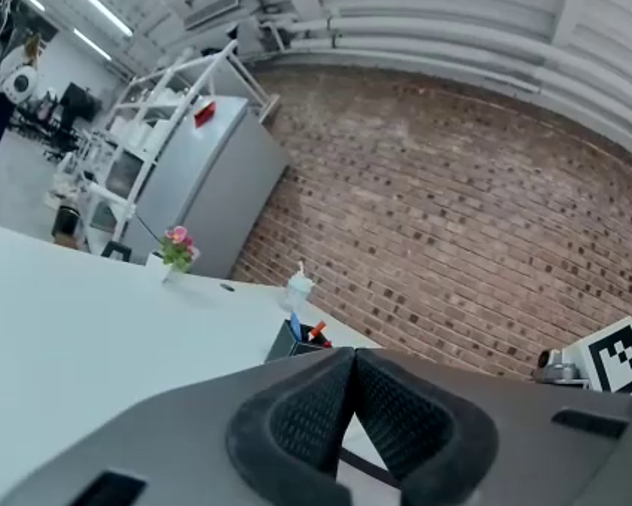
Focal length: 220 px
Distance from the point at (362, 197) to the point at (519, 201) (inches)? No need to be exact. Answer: 37 inches
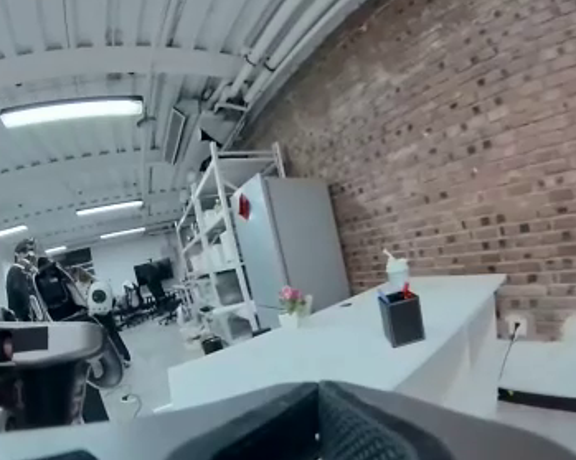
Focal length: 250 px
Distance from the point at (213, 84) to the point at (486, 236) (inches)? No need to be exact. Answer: 110 inches
